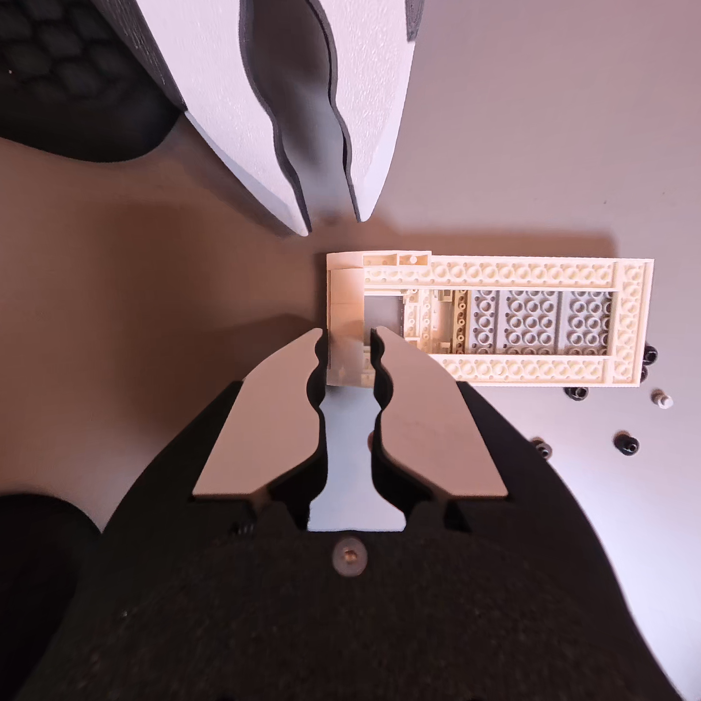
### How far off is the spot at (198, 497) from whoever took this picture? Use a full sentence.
Relative to the camera, the spot at (198, 497) sits at a depth of 0.062 m.

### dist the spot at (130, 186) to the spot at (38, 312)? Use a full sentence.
The direct distance between the spot at (130, 186) and the spot at (38, 312) works out to 0.083 m.

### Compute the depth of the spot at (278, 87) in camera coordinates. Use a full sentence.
From the viewpoint of this photo, the spot at (278, 87) is 0.147 m away.

